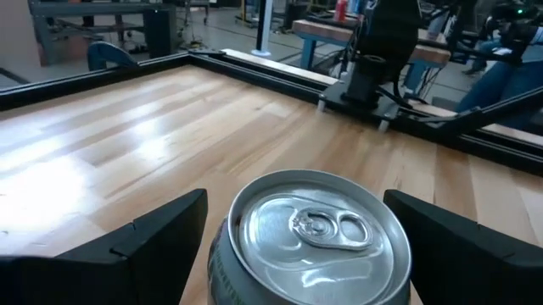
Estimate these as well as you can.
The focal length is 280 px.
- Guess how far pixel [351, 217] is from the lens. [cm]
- approximately 9.1 cm
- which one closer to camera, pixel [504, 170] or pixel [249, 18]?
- pixel [504, 170]
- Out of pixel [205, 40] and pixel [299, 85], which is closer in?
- pixel [299, 85]
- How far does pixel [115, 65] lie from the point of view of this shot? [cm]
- approximately 47.1 cm
